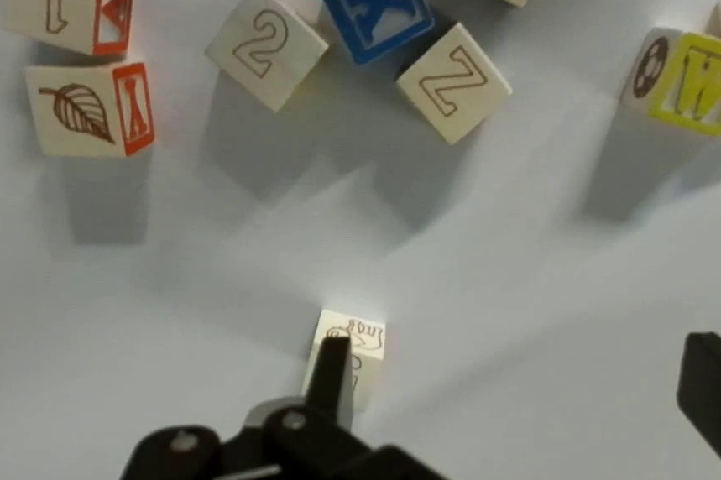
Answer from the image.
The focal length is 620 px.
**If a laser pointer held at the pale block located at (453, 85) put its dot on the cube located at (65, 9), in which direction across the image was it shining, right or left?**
Left.

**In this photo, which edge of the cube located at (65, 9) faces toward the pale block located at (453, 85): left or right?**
Right.

